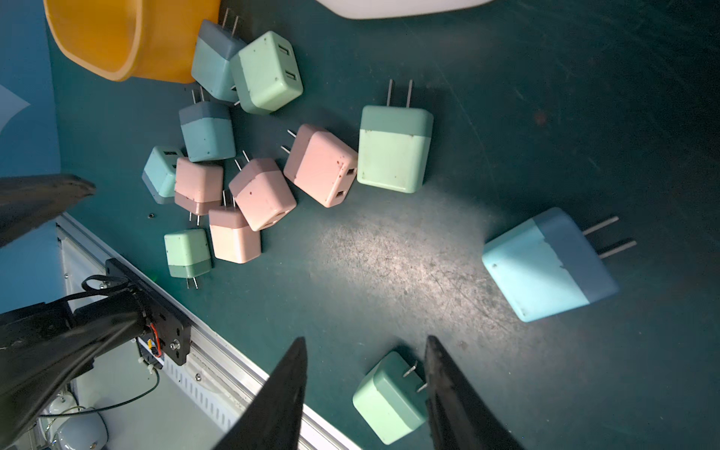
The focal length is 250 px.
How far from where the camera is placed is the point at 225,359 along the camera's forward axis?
0.306 m

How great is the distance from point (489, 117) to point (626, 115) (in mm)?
61

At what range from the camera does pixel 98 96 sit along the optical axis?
0.341 meters

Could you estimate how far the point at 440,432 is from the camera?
2.97 inches

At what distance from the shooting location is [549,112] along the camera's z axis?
0.448ft

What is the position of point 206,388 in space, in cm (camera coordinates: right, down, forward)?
(-20.0, 21.3, 33.2)

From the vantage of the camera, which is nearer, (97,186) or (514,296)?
(514,296)

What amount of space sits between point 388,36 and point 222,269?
0.870 ft

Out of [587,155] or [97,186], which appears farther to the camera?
[97,186]

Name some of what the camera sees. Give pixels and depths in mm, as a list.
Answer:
- light-blue plug [546, 264]: 125 mm

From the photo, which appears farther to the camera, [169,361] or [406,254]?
[169,361]

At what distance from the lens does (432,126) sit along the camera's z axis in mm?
156

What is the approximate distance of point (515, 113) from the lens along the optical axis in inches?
5.65

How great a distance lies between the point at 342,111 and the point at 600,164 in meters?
0.158

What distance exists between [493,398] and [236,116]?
0.299 m

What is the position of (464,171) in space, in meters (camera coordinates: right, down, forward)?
(0.067, -0.025, 0.159)

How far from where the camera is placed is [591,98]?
129mm

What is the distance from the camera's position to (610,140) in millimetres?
128
